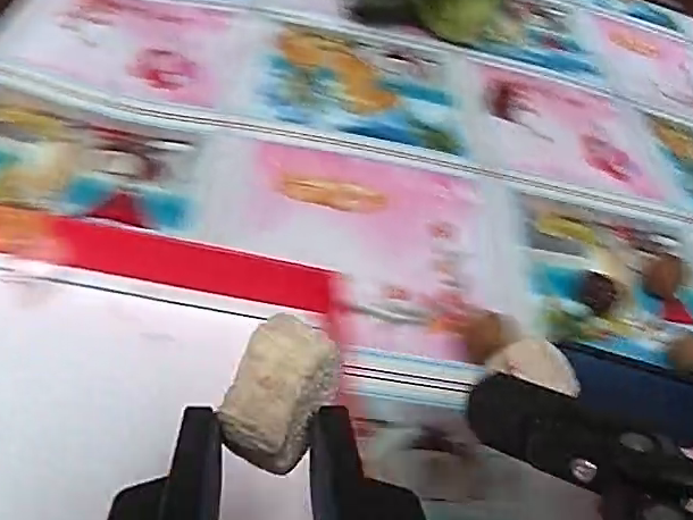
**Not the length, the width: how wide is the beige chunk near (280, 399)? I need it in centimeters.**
1.6 centimeters

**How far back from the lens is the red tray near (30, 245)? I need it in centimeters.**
24.9 centimeters

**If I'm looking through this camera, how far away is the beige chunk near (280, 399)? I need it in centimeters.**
11.1 centimeters

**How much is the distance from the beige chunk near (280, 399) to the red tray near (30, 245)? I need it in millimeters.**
166 millimeters

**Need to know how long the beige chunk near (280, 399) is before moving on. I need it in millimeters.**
26 millimeters

